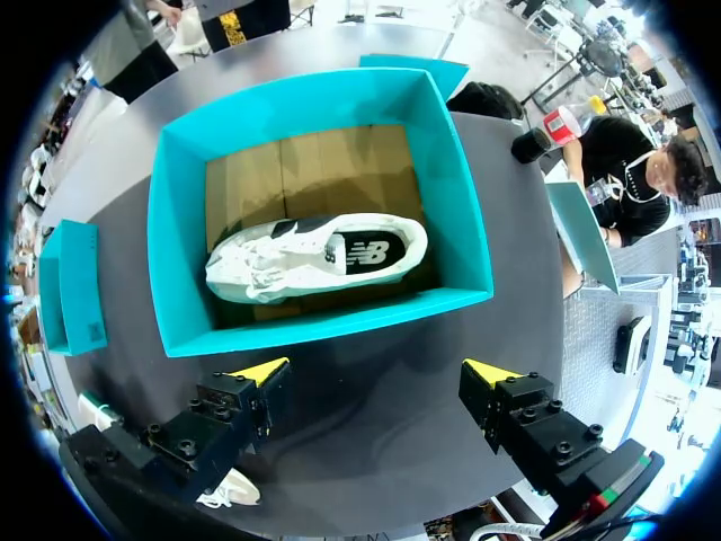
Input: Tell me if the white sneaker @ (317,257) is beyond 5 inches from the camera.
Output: Yes
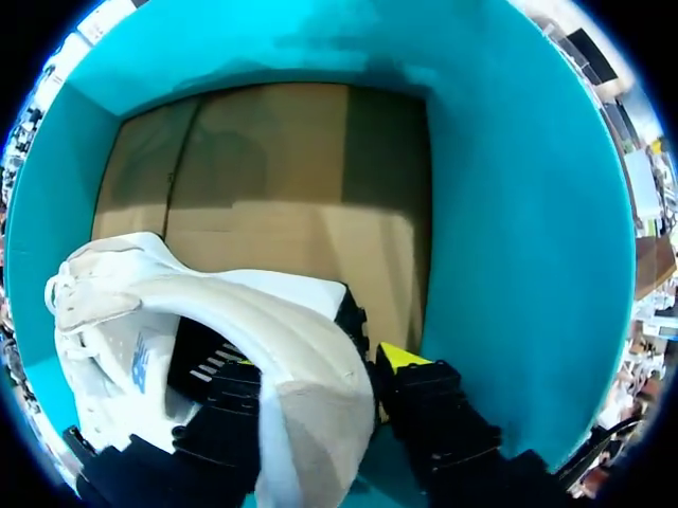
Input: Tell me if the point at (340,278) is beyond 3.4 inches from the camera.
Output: Yes
